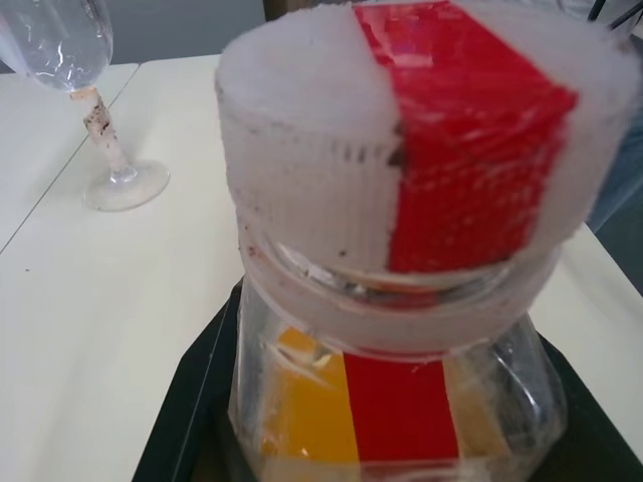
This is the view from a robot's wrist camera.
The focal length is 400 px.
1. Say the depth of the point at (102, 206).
31.8cm.
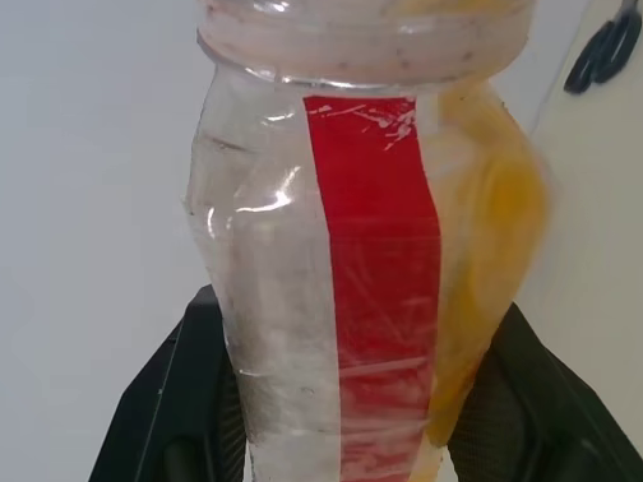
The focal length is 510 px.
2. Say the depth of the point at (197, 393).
6.0cm.
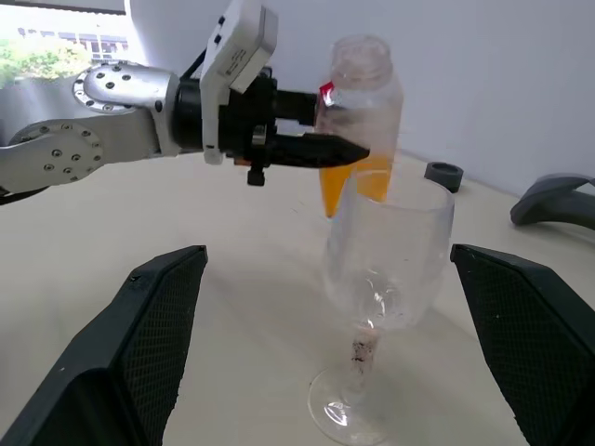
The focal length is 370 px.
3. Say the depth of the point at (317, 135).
27.5cm.
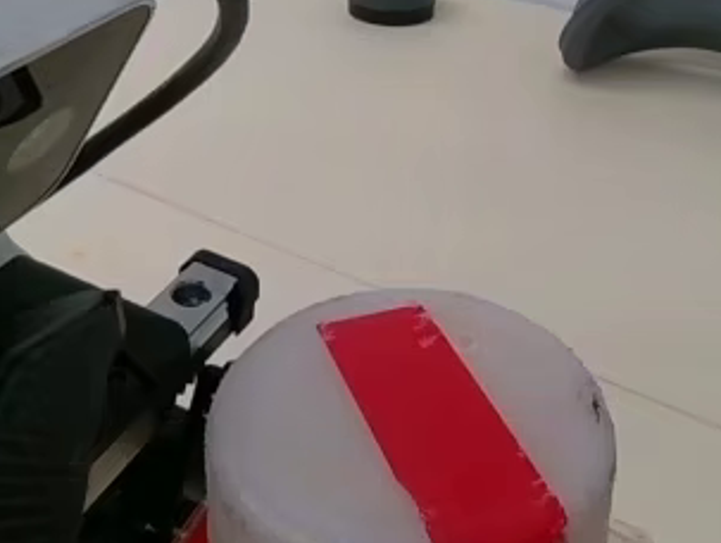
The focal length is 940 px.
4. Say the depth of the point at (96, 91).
11.1cm.
